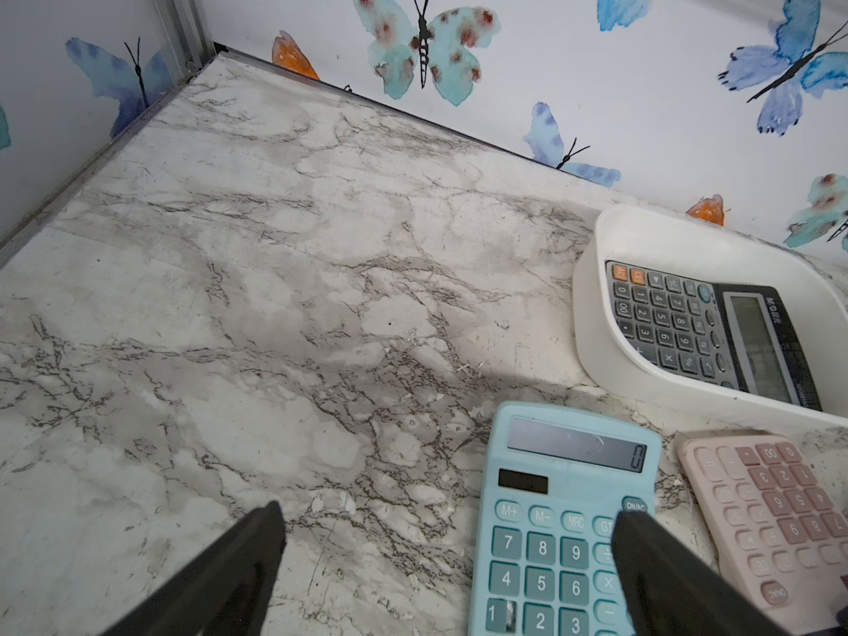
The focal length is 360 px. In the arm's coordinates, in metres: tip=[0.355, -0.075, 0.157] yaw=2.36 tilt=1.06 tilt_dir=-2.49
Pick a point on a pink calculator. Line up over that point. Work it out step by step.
Pink calculator: at (793, 555)
Where the gripper would land: (389, 549)
Offset right in the image ≈ 0.276 m
Offset up in the image ≈ -0.002 m
Image right, in the arm's axes = (cos(yaw), sin(yaw)) = (cos(2.36), sin(2.36)) = (-0.710, 0.704)
Image up, in the arm's axes = (-sin(yaw), cos(yaw)) = (-0.704, -0.710)
Move = offset right × image right + offset up × image up = 0.276 × (-0.710, 0.704) + (-0.002) × (-0.704, -0.710) = (-0.195, 0.196) m
Goal = tip + move = (0.355, -0.075) + (-0.195, 0.196) = (0.160, 0.121) m
Length of the move = √((-0.195)² + 0.196²) = 0.276 m
Lined up already (within 0.02 m)? 0.276 ≥ 0.02, so no
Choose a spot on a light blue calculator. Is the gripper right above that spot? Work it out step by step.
Light blue calculator: at (571, 465)
Where the gripper would land: (389, 549)
Offset right in the image ≈ 0.112 m
Offset up in the image ≈ 0.045 m
Image right, in the arm's axes = (cos(yaw), sin(yaw)) = (cos(2.36), sin(2.36)) = (-0.710, 0.704)
Image up, in the arm's axes = (-sin(yaw), cos(yaw)) = (-0.704, -0.710)
Move = offset right × image right + offset up × image up = 0.112 × (-0.710, 0.704) + 0.045 × (-0.704, -0.710) = (-0.111, 0.047) m
Goal = tip + move = (0.355, -0.075) + (-0.111, 0.047) = (0.244, -0.028) m
Length of the move = √((-0.111)² + 0.047²) = 0.121 m
Lined up (within 0.02 m)? 0.121 ≥ 0.02, so no
